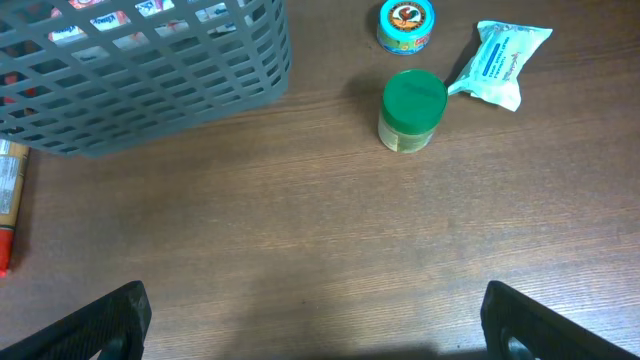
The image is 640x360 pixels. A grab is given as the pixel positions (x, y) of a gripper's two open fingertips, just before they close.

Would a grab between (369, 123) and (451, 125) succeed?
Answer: Yes

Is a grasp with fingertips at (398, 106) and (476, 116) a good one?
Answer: No

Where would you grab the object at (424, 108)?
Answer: [[373, 102], [449, 122]]

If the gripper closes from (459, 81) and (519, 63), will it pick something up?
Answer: No

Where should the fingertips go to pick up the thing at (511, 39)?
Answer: [[464, 55], [526, 77]]

